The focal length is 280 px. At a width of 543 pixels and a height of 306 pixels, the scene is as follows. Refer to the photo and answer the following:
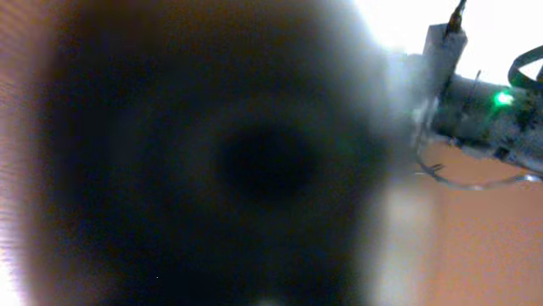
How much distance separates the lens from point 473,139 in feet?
0.72

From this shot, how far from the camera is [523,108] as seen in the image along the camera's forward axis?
7.83 inches

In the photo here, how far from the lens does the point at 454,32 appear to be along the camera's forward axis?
0.25 meters

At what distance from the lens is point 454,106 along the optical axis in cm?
22.2

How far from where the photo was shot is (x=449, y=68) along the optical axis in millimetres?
239

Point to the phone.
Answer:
[254,161]

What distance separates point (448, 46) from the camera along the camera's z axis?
244 millimetres

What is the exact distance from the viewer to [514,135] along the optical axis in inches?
7.99
